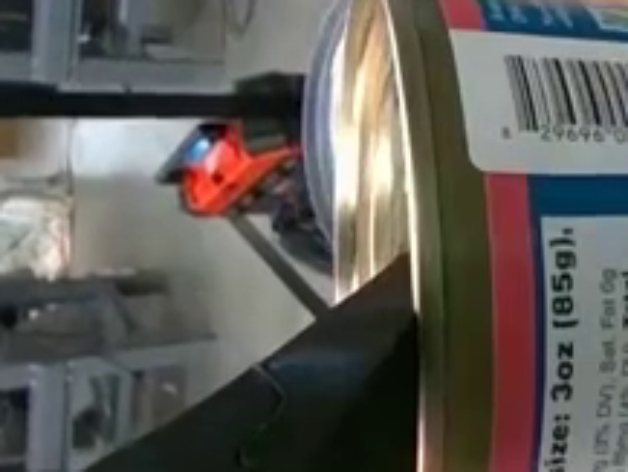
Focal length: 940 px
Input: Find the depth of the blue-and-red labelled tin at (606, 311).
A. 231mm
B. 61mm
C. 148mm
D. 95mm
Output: D
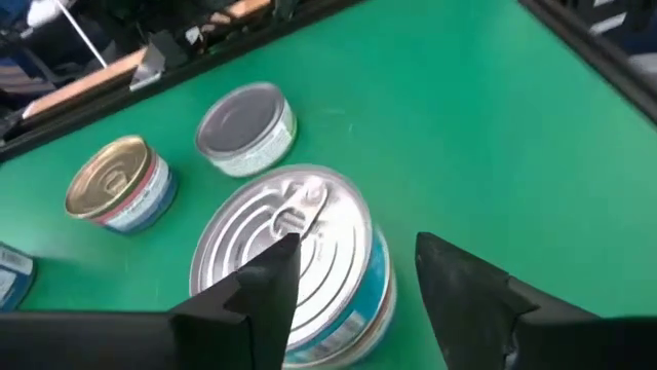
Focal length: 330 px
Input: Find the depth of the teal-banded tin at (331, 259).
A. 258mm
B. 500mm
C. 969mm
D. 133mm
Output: D
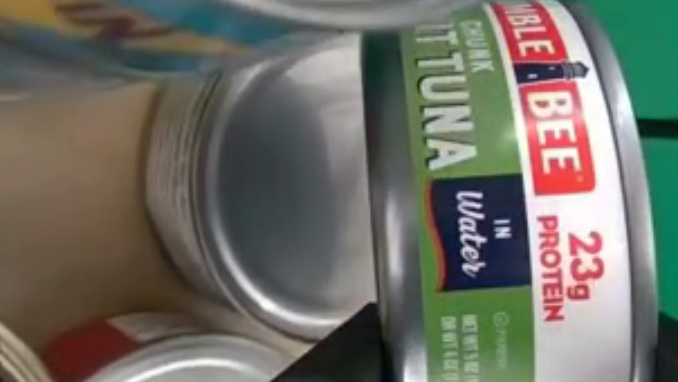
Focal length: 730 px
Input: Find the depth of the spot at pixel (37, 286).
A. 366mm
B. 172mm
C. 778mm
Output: B
